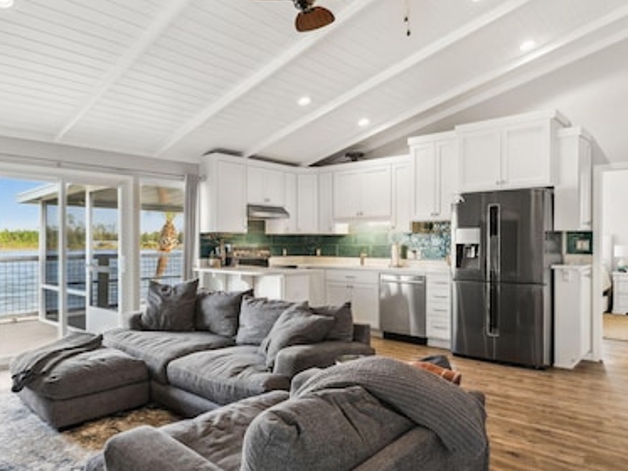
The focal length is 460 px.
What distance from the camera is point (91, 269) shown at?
5.29m

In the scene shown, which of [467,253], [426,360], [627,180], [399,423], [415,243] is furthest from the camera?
[627,180]

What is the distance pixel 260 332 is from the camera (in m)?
3.71

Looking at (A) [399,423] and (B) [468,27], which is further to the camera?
(B) [468,27]

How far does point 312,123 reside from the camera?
6.17 metres

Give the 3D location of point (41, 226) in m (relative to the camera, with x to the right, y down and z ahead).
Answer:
(-3.13, -0.11, 4.92)

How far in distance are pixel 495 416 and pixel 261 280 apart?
3236 millimetres

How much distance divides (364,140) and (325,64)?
2.62 m

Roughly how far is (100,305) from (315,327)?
3.35 metres

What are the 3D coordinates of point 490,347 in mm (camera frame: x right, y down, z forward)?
(1871, 1225, 5313)

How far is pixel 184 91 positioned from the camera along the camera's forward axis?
4.61m

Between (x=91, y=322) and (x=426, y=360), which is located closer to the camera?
(x=426, y=360)

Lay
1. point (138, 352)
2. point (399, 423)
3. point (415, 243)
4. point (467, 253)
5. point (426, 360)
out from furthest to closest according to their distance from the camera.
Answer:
point (415, 243) → point (467, 253) → point (138, 352) → point (426, 360) → point (399, 423)

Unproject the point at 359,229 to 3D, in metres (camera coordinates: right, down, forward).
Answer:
(0.65, -0.08, 7.41)

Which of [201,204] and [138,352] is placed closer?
[138,352]

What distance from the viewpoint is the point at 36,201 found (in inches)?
190

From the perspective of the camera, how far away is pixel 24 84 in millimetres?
3798

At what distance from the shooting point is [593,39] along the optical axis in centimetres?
573

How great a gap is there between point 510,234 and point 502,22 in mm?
2106

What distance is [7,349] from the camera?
15.2ft

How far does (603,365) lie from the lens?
539 centimetres

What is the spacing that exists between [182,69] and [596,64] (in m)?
4.71

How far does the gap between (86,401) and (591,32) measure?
6.11 metres
